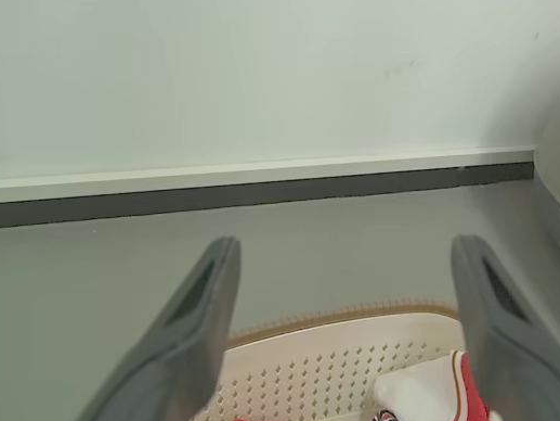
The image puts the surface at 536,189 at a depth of sixty-eight centimetres.
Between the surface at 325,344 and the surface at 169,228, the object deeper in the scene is the surface at 169,228.
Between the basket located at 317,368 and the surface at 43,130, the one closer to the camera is the basket located at 317,368.
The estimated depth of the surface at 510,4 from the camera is sixty-four centimetres.
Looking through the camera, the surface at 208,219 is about seventy-two centimetres away.
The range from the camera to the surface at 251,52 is sixty-one centimetres.
